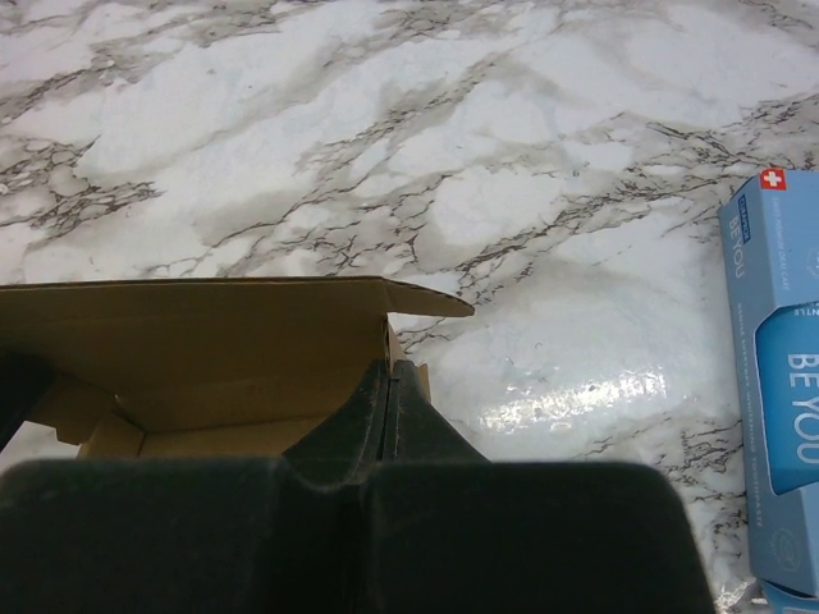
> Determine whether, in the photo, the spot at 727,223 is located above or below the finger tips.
above
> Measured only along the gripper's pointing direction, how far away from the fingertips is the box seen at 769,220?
2.9 inches
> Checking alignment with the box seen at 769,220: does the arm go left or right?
right
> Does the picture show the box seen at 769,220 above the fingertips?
yes
